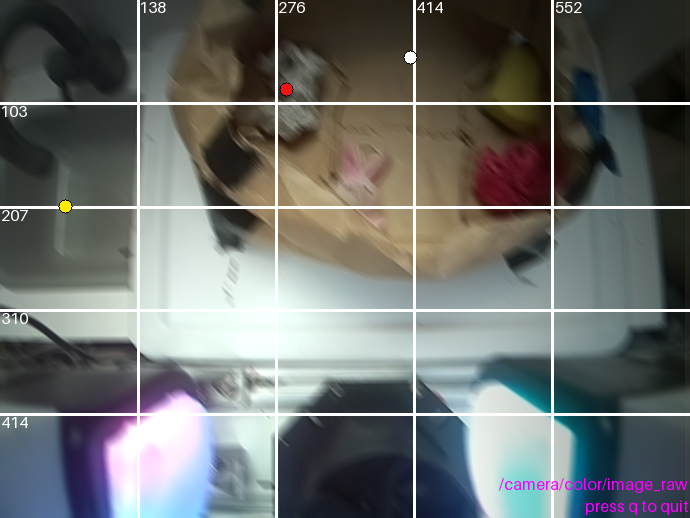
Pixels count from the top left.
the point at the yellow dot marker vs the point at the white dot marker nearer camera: The point at the white dot marker.
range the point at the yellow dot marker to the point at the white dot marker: 15.4 in.
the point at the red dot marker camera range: 10.3 in.
